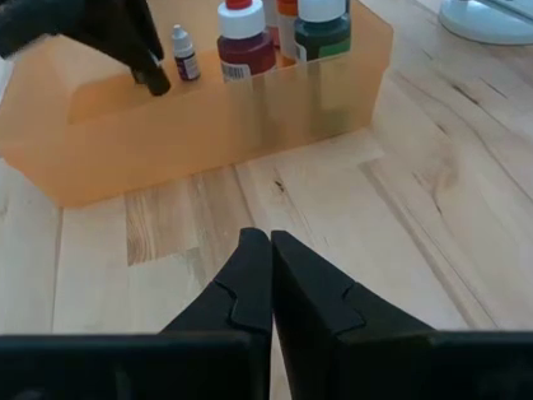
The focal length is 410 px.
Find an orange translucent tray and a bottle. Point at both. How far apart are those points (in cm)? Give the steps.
Orange translucent tray: pixel (98, 140), depth ≈ 24.3 cm
Bottle: pixel (246, 47), depth ≈ 23.7 cm
Offset across the image ≈ 10.2 cm
Depth offset = 24.3 - 23.7 = 0.6 cm
Total distance = sqrt(offset across the image^2 + depth offset^2) = sqrt(10.2^2 + 0.6^2) = 10.2 cm
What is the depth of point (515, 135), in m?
0.26
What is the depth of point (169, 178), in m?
0.28
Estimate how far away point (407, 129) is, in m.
0.28
